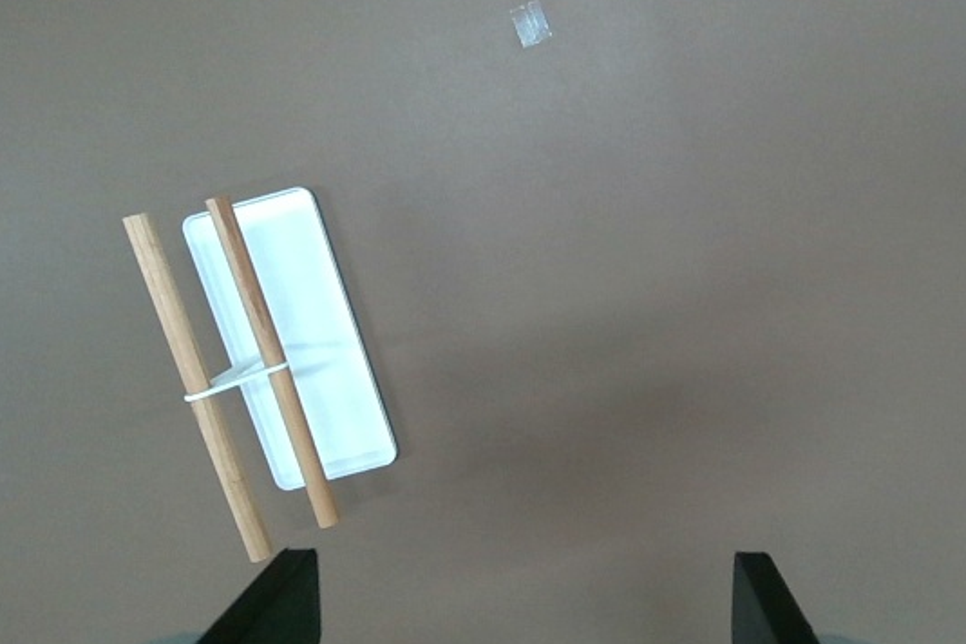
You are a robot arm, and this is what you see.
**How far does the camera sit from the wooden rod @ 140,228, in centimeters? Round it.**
43

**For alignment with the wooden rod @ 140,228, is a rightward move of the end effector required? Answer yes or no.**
no

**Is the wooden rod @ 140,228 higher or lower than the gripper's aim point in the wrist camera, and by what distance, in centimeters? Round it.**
8 up

